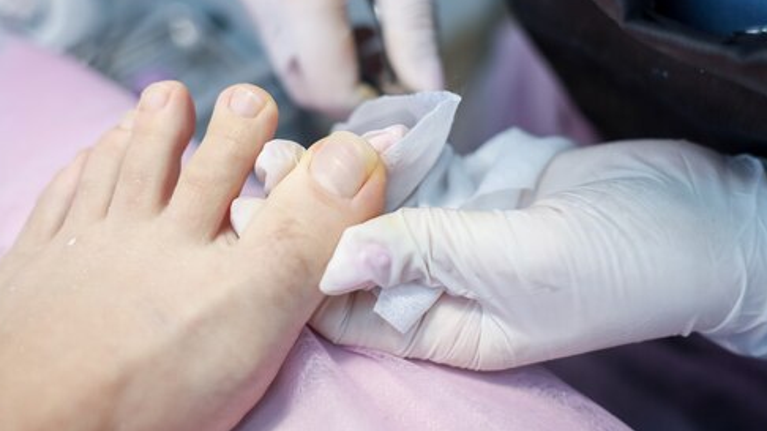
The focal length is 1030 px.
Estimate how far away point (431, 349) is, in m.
0.304
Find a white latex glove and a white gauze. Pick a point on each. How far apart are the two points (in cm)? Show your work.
White latex glove: pixel (630, 264), depth ≈ 29.6 cm
White gauze: pixel (447, 174), depth ≈ 33.4 cm
Gap in the image plane ≈ 5.7 cm
Depth gap = 33.4 - 29.6 = 3.8 cm
Distance = √(gap in the image plane² + depth gap²) = √(5.7² + 3.8²) = 6.9 cm
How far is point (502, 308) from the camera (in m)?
0.294
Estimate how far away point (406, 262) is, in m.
0.285
